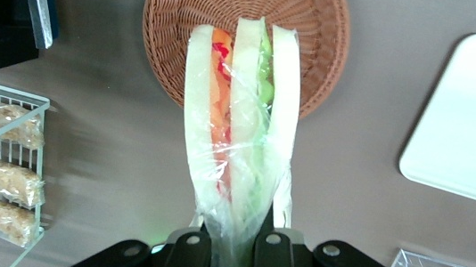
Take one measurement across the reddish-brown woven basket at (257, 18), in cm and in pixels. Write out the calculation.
Actual size ≈ 28.8 cm
Endpoints: (144, 7), (348, 27)
Size in pixels = sqrt((348 - 144)^2 + (27 - 7)^2) = 205 px
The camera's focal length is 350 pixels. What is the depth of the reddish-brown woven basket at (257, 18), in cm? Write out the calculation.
Distance from the camera = focal length * actual size / size in pixels = 350 * 28.8 / 205 = 49.2 cm
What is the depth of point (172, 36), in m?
0.536
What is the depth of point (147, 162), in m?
0.639
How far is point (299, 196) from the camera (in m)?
0.640
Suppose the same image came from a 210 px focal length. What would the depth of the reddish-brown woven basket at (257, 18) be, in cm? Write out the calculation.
Distance from the camera = focal length * actual size / size in pixels = 210 * 28.8 / 205 = 29.5 cm
